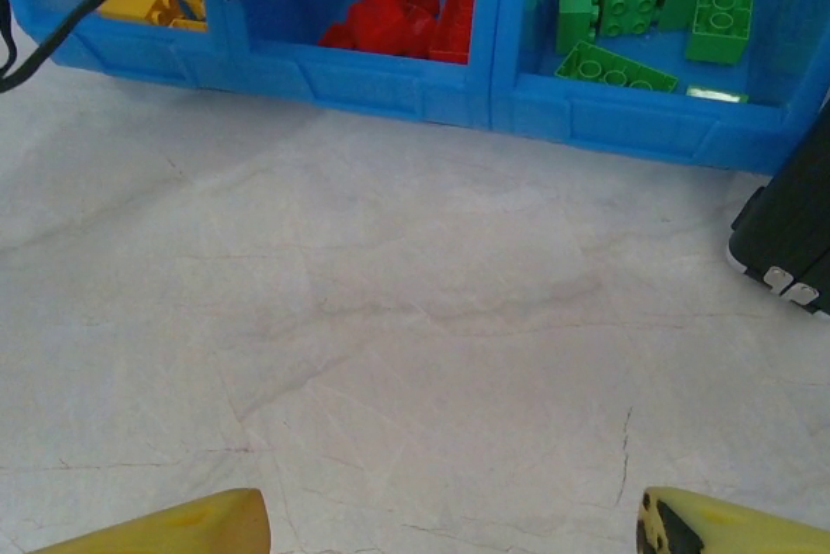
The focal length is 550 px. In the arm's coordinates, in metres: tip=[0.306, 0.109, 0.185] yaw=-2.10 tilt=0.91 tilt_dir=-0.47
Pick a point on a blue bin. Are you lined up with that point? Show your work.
Blue bin: pixel (809, 10)
Going straight down, the gripper lands at: (479, 552)
Error right in the image: about 0.164 m
Error up in the image: about 0.226 m
Image right, in the arm's axes = (cos(yaw), sin(yaw)) = (cos(-2.10), sin(-2.10)) = (-0.505, -0.863)
Image up, in the arm's axes = (-sin(yaw), cos(yaw)) = (0.863, -0.505)
Move = error right * image right + error up * image up = 0.164 * (-0.505, -0.863) + 0.226 * (0.863, -0.505) = (0.112, -0.256) m
Target = tip + move = (0.306, 0.109) + (0.112, -0.256) = (0.418, -0.147) m
Length of the move = sqrt(0.112^2 + (-0.256)^2) = 0.279 m
Lined up (within 0.02 m)? 0.279 >= 0.02, so no
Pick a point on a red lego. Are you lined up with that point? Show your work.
Red lego: pixel (451, 42)
Going straight down, the gripper lands at: (479, 552)
Error right in the image: about -0.006 m
Error up in the image: about 0.283 m
Image right, in the arm's axes = (cos(yaw), sin(yaw)) = (cos(-2.10), sin(-2.10)) = (-0.505, -0.863)
Image up, in the arm's axes = (-sin(yaw), cos(yaw)) = (0.863, -0.505)
Move = error right * image right + error up * image up = -0.006 * (-0.505, -0.863) + 0.283 * (0.863, -0.505) = (0.247, -0.138) m
Target = tip + move = (0.306, 0.109) + (0.247, -0.138) = (0.553, -0.029) m
Length of the move = sqrt(0.247^2 + (-0.138)^2) = 0.283 m
Lined up (within 0.02 m)? 0.283 >= 0.02, so no
